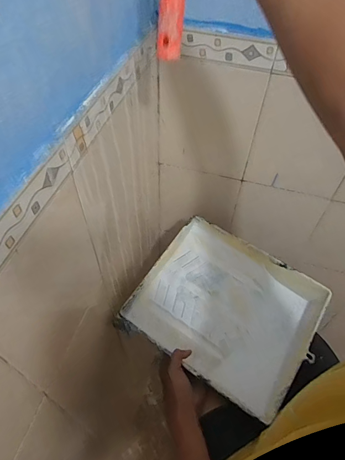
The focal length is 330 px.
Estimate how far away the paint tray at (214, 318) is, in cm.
69.0
